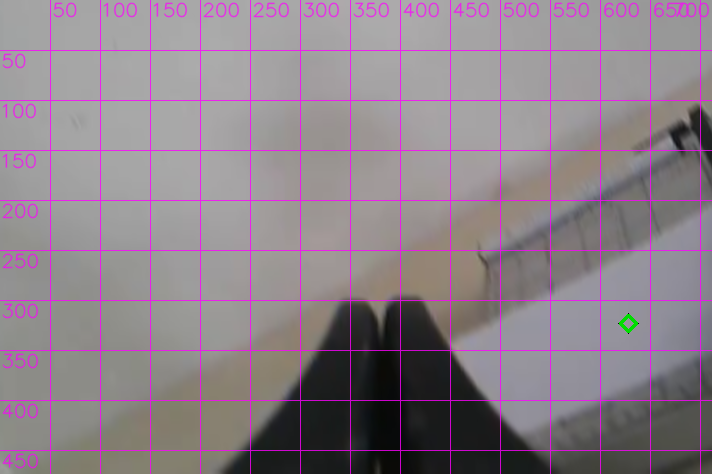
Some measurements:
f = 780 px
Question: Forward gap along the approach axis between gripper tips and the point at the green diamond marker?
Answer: 276 mm.

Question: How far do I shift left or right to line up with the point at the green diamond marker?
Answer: Right by 140 mm.

